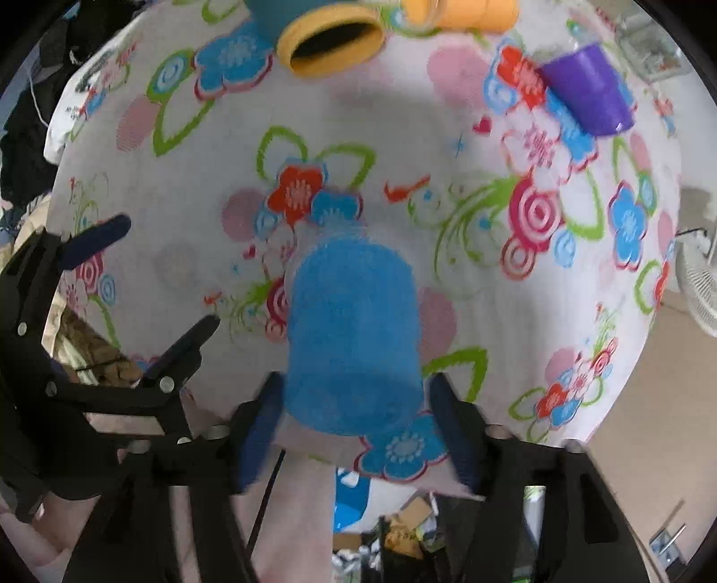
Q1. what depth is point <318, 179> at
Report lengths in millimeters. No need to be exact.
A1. That's 159mm.

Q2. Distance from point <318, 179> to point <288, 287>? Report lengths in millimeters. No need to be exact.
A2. Roughly 73mm in a straight line.

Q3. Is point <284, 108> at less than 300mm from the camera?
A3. yes

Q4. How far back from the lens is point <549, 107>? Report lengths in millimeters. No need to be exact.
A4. About 137mm.

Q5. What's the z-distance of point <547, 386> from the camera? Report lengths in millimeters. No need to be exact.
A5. Maybe 195mm.

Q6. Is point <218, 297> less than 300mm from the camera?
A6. yes

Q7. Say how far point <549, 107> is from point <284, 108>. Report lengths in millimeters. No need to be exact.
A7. ~206mm

